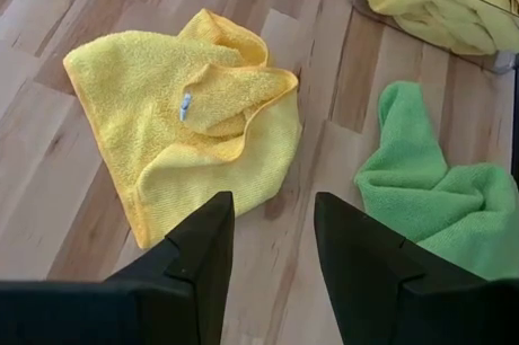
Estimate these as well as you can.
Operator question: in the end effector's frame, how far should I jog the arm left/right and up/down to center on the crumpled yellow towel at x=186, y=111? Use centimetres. 6.0 to the left and 2.1 down
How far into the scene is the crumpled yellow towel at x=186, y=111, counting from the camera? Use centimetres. 30.8
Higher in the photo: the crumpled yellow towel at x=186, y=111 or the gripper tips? the crumpled yellow towel at x=186, y=111
